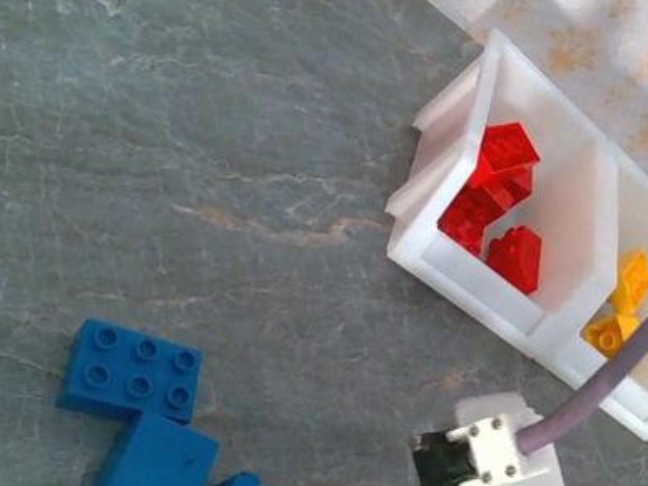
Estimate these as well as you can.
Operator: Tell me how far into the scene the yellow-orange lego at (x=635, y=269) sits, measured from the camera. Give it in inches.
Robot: 19.8 in
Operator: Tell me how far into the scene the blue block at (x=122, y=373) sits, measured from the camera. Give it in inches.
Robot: 10.0 in
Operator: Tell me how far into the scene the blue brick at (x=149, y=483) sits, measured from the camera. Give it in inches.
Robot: 9.2 in
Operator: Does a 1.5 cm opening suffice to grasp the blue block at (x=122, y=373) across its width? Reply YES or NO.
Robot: NO
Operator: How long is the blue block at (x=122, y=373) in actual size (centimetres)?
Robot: 4.8 cm
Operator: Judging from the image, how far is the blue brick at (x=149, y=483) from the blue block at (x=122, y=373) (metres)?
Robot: 0.047 m
